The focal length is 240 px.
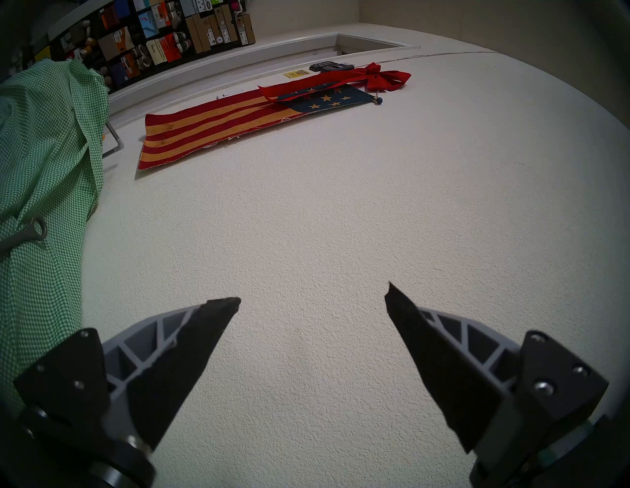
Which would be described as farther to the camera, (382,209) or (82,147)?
(82,147)

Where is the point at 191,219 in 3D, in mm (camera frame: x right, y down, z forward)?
(-231, -38, 449)

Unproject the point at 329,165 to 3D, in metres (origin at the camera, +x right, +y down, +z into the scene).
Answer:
(0.038, -0.161, 0.515)

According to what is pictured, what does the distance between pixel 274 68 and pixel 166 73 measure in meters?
0.832

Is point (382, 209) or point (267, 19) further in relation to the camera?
point (267, 19)

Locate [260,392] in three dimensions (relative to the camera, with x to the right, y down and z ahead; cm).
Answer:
(-5.7, 17.0, 25.0)

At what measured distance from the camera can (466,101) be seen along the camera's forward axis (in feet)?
2.243

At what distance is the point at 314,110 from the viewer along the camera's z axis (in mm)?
696

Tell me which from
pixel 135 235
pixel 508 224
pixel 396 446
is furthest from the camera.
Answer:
pixel 135 235

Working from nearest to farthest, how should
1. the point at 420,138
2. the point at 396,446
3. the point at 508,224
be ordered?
the point at 396,446
the point at 508,224
the point at 420,138

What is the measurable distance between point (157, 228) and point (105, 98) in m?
0.434

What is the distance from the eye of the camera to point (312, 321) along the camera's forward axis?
0.297 metres

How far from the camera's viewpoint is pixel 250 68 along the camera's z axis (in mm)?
1690

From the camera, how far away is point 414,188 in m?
0.437

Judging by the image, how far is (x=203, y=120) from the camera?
0.756 m

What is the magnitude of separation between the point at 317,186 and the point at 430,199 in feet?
0.688

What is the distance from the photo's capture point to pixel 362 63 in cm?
102.7

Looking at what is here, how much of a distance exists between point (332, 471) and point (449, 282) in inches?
10.27

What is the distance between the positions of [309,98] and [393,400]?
83.9cm

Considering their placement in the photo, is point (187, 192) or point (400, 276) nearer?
point (400, 276)

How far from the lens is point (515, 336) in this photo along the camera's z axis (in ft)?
0.815

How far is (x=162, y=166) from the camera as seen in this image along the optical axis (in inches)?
23.78

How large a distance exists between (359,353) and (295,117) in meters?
0.639
